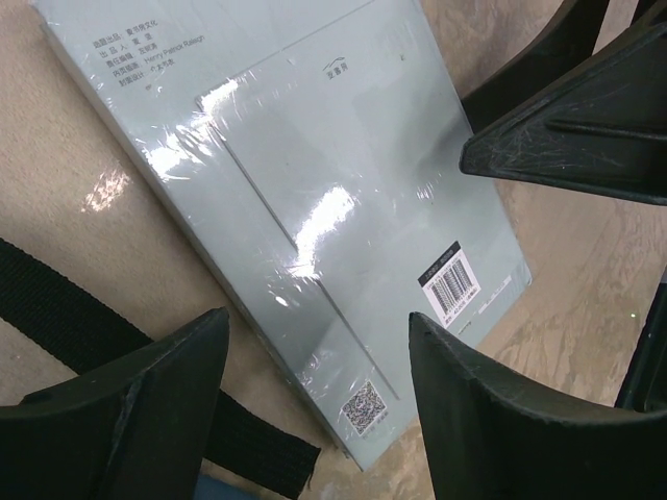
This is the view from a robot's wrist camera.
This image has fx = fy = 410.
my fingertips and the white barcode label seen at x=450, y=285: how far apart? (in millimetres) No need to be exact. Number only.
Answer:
88
